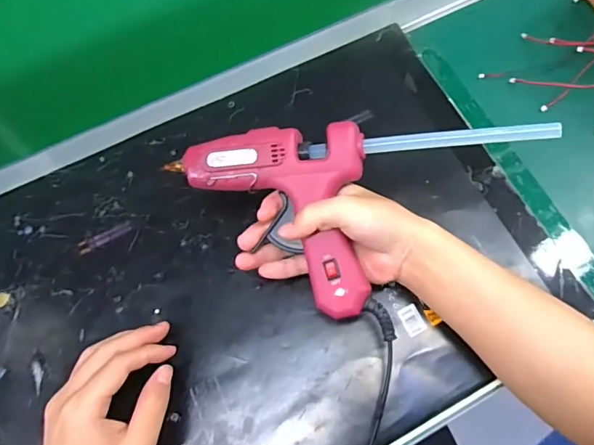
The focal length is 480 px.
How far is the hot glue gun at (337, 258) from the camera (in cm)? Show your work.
Edges: (208, 141), (555, 139)
Physical size ~ 26.7 cm
Apparent size = sqrt((555 - 208)**2 + (141 - 139)**2) = 347 px
Depth = focal length * physical size / apparent size = 480 * 26.7 / 347 = 36.9 cm
